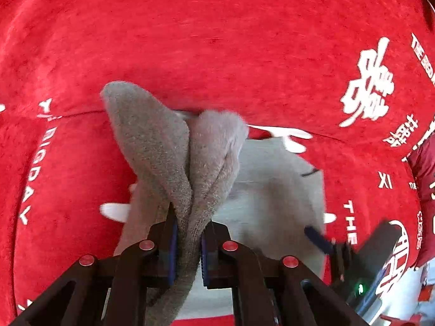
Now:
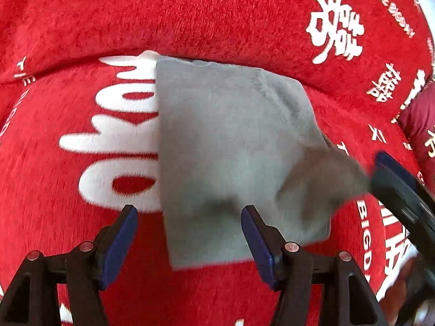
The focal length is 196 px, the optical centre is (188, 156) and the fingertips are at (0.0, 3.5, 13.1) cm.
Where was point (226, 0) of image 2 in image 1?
[275, 75]
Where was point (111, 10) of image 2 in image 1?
[149, 72]
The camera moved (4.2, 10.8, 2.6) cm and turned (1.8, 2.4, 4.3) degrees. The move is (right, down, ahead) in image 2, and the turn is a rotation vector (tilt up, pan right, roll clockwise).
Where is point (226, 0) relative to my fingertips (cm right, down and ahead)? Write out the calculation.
Same point in image 1: (275, 75)
Lens distortion: too large to triangulate
Estimated depth: about 20.0 cm
Right of the camera: about 5.2 cm
Down from the camera: about -21.4 cm
From the fingertips = (right, down, depth) - fingertips = (5.2, -21.4, 20.0) - (0.0, 3.5, 13.1) = (5.2, -24.9, 6.9) cm
Would closing now pinch that exact spot? no
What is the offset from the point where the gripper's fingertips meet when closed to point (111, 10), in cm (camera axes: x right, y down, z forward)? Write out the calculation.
Same point in image 1: (149, 72)
Lens distortion: too large to triangulate
Estimated depth: about 19.4 cm
Right of the camera: about -10.5 cm
Down from the camera: about -19.7 cm
From the fingertips = (right, down, depth) - fingertips = (-10.5, -19.7, 19.4) - (0.0, 3.5, 13.1) = (-10.5, -23.2, 6.3) cm
Would closing now pinch that exact spot? no
